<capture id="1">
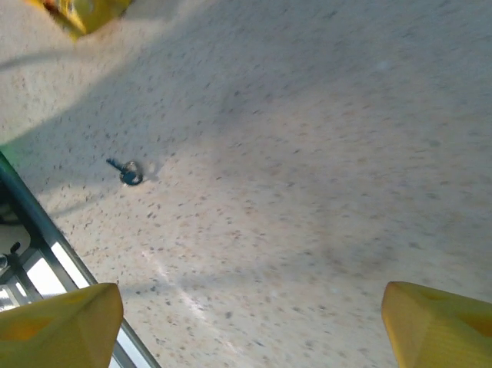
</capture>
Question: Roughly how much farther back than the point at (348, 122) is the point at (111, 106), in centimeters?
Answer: 4.7

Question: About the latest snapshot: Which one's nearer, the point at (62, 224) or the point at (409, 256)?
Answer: point at (409, 256)

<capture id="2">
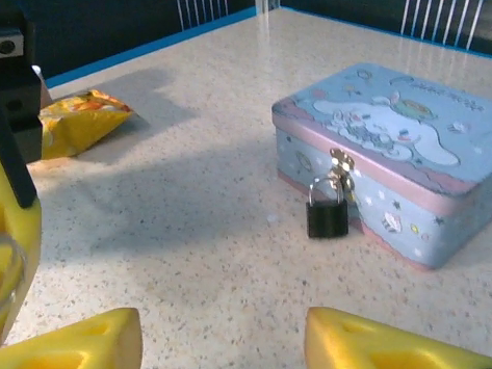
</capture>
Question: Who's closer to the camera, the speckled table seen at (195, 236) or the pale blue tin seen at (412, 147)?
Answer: pale blue tin

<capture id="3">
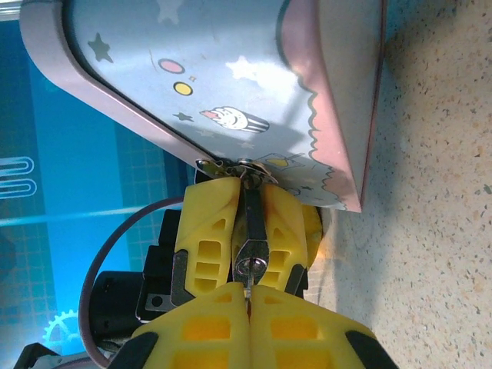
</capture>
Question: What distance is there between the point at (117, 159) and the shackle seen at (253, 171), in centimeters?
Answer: 66.4

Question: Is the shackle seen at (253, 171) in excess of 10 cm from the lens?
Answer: yes

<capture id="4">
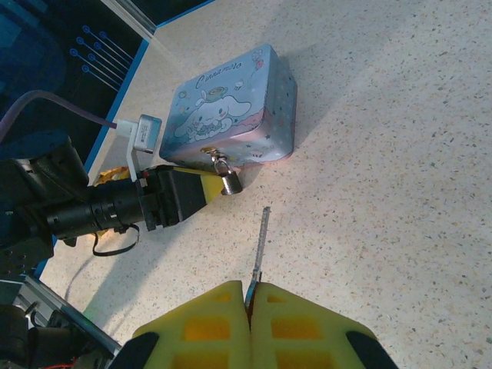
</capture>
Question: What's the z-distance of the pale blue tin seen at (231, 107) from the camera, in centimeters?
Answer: 36.0

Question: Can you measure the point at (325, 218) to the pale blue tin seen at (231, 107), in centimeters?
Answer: 16.8

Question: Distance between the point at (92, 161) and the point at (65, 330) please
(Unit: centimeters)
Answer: 42.7

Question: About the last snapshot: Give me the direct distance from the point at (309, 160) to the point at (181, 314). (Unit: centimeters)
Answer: 30.6

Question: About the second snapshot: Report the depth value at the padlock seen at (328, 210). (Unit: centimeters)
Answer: 32.3

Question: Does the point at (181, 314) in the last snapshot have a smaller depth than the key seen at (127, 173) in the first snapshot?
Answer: yes

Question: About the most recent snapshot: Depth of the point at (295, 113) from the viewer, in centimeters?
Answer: 39.8

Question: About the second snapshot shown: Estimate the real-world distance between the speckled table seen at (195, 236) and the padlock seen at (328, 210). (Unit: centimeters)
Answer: 11.2

